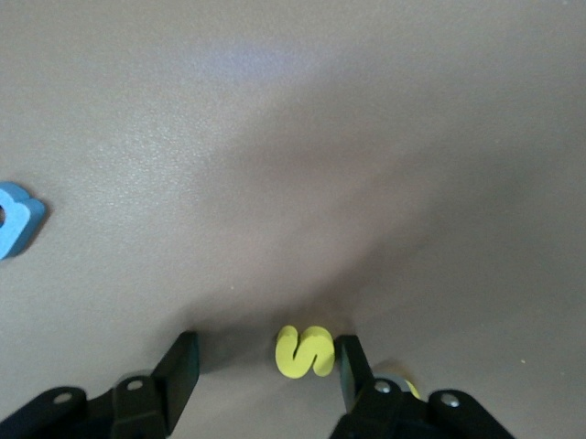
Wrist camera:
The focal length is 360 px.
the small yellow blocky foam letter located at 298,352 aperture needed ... 0.9 inches
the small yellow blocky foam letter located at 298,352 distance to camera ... 5.6 inches
